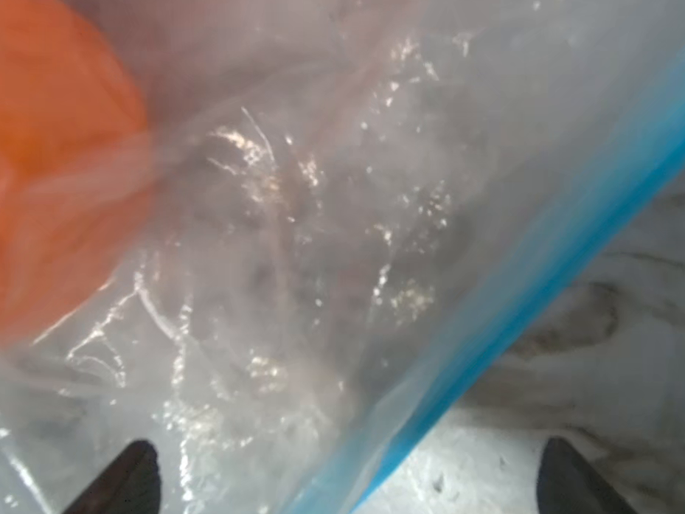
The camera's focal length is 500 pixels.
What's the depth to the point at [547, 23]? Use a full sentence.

From the viewpoint of this photo, the point at [547, 23] is 9.8 centimetres away.

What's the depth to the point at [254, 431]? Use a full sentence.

From the viewpoint of this photo, the point at [254, 431] is 14.0 centimetres away.

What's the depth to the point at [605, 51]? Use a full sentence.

From the viewpoint of this photo, the point at [605, 51] is 9.6 centimetres away.

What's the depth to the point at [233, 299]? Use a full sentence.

From the viewpoint of this photo, the point at [233, 299] is 13.4 centimetres away.

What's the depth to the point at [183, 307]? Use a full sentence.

From the viewpoint of this photo, the point at [183, 307] is 13.9 centimetres away.

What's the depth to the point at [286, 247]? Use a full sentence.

From the viewpoint of this photo, the point at [286, 247] is 12.7 centimetres away.

